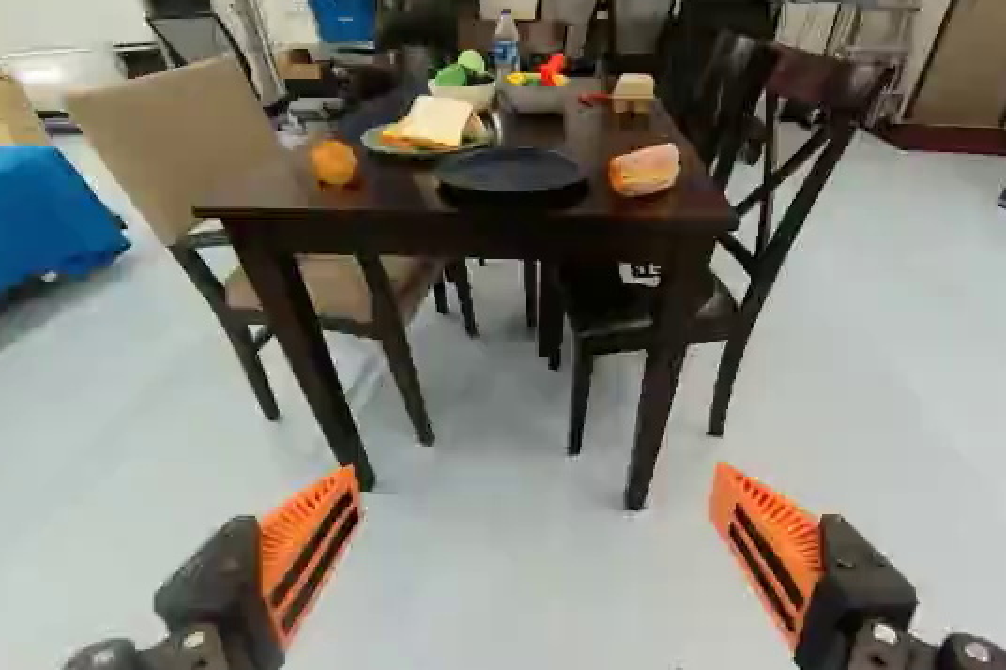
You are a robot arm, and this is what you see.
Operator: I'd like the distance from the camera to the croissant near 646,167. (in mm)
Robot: 633 mm
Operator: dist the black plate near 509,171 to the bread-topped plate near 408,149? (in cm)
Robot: 23 cm
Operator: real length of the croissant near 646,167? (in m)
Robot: 0.11 m
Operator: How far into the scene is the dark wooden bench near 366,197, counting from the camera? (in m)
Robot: 0.66 m
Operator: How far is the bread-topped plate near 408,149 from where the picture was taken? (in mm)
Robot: 841 mm
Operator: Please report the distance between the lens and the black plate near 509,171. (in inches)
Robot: 30 in
